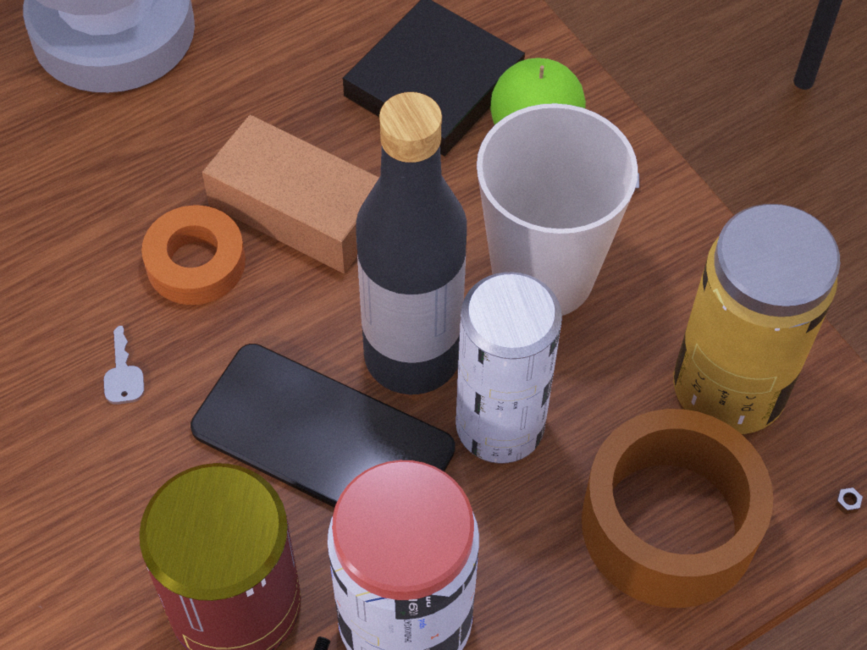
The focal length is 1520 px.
How far from the camera would you say the box at (434, 68) is, in centimeters? Tell me briefly.
102.5 cm or so.

Is the camera more than 200 cm away from the surface at (63, 170)? True or false?
False

When you look at this photo, can you tell me which of the two, the surface at (447, 92) or the surface at (518, 371), is positioned farther away from the camera that took it? Answer in a sentence.
The surface at (447, 92), it's more distant.

how far apart the jar at (756, 315) and the box at (434, 68)
(Unit: centimeters) Tell me briefly.
Straight line: 33.0 cm.

does the jar at (756, 315) exceed 32 cm in distance from the camera
True or false?
True

In this image, is the surface at (783, 77) over 86 cm away from the camera? True or false?
True

The surface at (518, 371) and the surface at (245, 634): distance, in centimeters? Tell me briefly.
Just about 19.8 cm.

